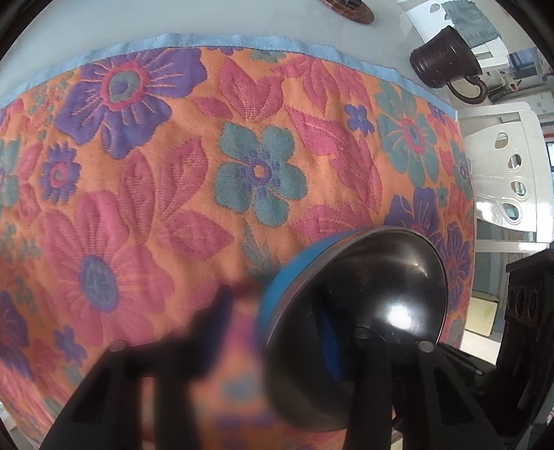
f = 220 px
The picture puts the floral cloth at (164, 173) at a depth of eleven centimetres.
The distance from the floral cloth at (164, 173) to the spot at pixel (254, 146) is six centimetres.
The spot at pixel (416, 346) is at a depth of six centimetres.
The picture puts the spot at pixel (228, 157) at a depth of thirteen centimetres.
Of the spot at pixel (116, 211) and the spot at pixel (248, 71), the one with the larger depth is the spot at pixel (248, 71).
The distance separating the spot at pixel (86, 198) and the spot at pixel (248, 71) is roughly fourteen centimetres.
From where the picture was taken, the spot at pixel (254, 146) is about thirteen centimetres away.
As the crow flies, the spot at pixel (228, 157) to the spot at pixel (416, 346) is thirteen centimetres.
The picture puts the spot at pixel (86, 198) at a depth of ten centimetres.
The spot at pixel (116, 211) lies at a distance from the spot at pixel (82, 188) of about three centimetres.
